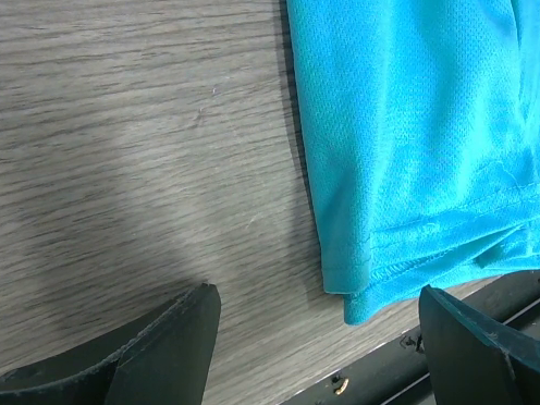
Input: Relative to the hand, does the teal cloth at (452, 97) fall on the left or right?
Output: Right
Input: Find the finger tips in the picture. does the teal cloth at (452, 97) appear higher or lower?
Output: Higher
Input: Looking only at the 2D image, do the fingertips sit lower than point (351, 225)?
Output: Yes
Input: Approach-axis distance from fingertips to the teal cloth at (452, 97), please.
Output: Approximately 8 cm
